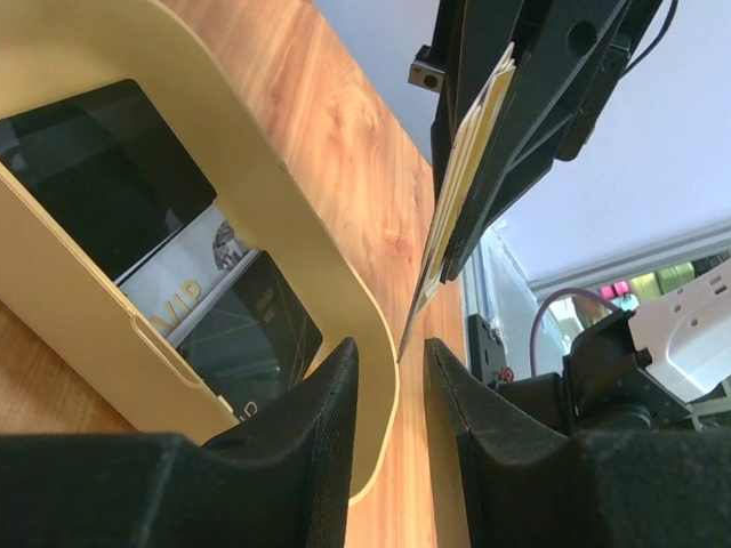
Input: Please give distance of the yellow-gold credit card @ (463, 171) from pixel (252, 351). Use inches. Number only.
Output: 4.3
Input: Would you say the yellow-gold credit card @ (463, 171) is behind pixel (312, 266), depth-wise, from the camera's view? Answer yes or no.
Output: no
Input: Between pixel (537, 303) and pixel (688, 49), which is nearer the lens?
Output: pixel (688, 49)
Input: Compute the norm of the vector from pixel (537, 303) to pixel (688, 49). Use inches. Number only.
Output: 15.5
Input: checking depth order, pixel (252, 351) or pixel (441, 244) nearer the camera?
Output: pixel (441, 244)
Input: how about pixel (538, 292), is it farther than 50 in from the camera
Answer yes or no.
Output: no
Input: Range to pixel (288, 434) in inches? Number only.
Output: 2.9
